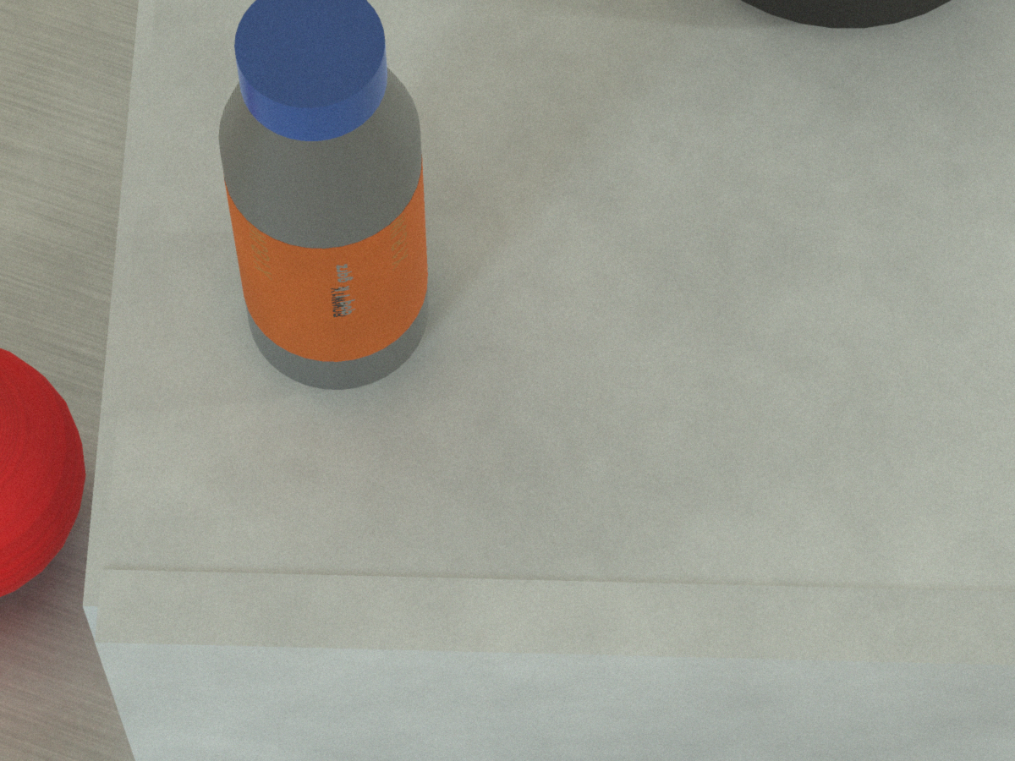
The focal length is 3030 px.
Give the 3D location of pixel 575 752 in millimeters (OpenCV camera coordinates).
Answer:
(16, 90, 730)

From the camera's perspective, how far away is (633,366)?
701 millimetres

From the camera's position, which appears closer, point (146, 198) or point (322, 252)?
point (322, 252)

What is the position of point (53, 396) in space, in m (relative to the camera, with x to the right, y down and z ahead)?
(-0.133, 0.005, 0.887)

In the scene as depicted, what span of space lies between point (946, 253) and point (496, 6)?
127mm

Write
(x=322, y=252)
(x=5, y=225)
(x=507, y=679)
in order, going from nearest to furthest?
(x=322, y=252) → (x=507, y=679) → (x=5, y=225)

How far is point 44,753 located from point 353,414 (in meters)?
0.25

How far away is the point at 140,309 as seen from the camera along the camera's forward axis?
70.7cm

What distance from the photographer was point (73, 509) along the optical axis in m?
0.89

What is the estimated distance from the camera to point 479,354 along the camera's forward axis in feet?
2.30

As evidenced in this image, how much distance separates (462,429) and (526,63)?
0.10 meters

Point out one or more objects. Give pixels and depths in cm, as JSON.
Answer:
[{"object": "bottle", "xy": [326, 193], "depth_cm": 62.0}]

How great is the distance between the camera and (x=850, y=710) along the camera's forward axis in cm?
69.8

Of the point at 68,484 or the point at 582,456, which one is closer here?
the point at 582,456

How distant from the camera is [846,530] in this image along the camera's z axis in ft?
2.24

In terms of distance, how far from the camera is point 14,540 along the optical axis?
86.8 cm

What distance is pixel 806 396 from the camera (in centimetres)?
69.8

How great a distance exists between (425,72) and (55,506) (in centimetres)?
21.1
